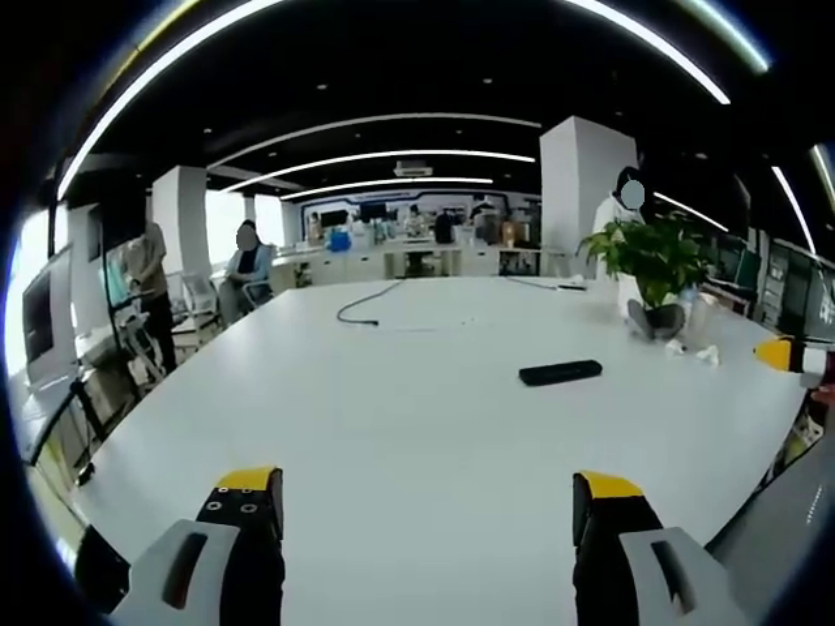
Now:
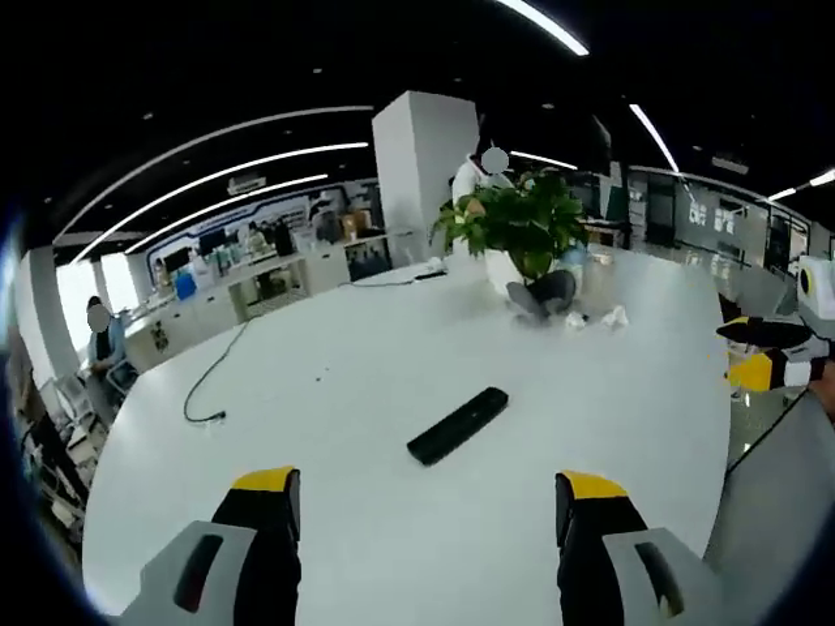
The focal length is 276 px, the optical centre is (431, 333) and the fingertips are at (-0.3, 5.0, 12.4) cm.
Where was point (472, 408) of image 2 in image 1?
[576, 366]
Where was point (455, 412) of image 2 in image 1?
[563, 364]
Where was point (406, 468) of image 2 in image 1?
[513, 383]
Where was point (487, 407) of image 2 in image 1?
[586, 370]
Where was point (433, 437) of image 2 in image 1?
[541, 372]
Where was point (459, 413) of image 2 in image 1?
[566, 365]
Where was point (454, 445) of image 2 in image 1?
[554, 381]
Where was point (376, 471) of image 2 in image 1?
[490, 379]
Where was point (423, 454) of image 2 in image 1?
[529, 379]
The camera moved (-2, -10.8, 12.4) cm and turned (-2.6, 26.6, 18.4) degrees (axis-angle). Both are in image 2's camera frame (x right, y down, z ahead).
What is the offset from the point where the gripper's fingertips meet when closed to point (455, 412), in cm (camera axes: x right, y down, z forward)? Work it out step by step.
In image 1: (563, 364)
Lens distortion: small
Corrected for the turn = (563, 364) rotated by (2.6, -26.6, -18.4) degrees = (429, 329)
Disparity in y = 329 - 412 = -83 px
Pixels from centre = 329 - 333 = -4 px
Depth = (focal length * move down - pixels from centre * move ahead) / disparity = (276 * (-10.8) - (-4) * 12.4) / (-83) = (-2980.8 - (-49.6)) / (-83) = -2931.2 / (-83) = 35.3 cm
Right of the camera ~ 3.2 cm
Down from the camera ~ 10.4 cm
Offset = (right, down, depth) - fingertips = (3.2, 10.4, 35.3) - (-0.3, 5.0, 12.4) = (3.5, 5.4, 22.9) cm
Between the fingers? no
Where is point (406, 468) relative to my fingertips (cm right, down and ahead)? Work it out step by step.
In image 1: (513, 383)
Lens distortion: too large to triangulate
Depth ~ 28.8 cm
Right of the camera ~ -2.9 cm
Down from the camera ~ 15.5 cm
Offset = (right, down, depth) - fingertips = (-2.9, 15.5, 28.8) - (-0.3, 5.0, 12.4) = (-2.6, 10.5, 16.4) cm
Between the fingers? no
